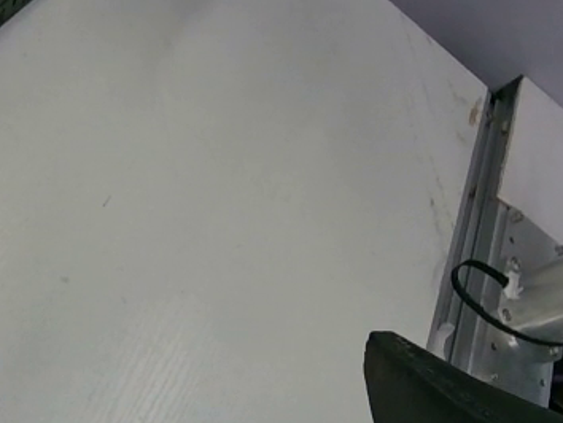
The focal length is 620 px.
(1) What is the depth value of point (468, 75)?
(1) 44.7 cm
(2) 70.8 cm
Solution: 2
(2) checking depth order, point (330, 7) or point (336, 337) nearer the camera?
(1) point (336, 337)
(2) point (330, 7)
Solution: 1
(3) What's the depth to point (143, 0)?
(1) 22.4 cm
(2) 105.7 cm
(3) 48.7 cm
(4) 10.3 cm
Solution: 3
